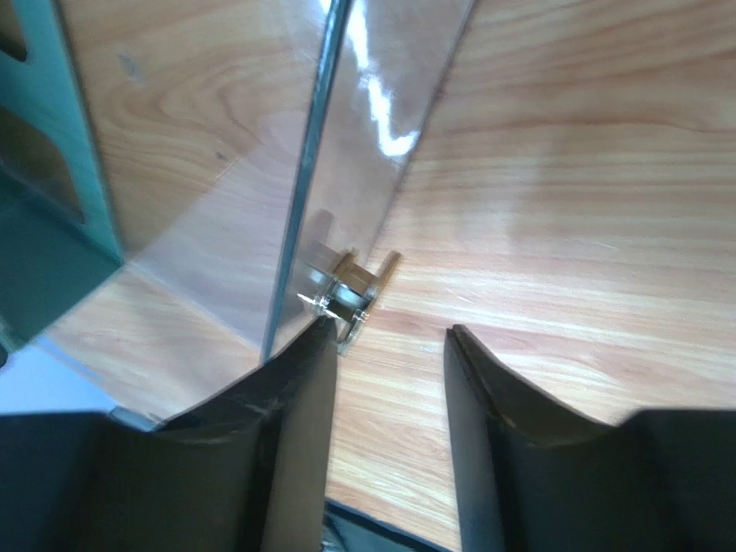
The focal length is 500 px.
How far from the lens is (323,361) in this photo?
0.388 ft

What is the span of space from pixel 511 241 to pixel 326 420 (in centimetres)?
8.2

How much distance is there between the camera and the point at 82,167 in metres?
0.258

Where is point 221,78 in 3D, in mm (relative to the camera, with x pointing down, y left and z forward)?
(-69, 51, 174)

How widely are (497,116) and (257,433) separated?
0.339ft

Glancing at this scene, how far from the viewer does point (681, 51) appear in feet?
0.327

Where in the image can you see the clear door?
(381, 103)

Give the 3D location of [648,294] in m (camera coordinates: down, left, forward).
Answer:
(0.005, -0.084, 0.143)

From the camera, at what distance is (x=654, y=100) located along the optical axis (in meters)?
0.109

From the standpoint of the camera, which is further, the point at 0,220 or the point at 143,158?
the point at 0,220

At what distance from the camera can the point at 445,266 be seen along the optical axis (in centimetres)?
18.1

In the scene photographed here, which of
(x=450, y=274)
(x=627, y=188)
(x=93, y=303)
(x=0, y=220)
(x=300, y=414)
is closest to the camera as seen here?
(x=300, y=414)

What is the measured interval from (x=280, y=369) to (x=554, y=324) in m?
0.109

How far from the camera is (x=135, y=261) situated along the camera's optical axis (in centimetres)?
32.2

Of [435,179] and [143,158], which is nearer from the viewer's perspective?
[435,179]

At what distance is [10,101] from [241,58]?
0.516ft

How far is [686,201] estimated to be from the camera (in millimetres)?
120

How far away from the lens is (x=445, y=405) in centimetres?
25.1
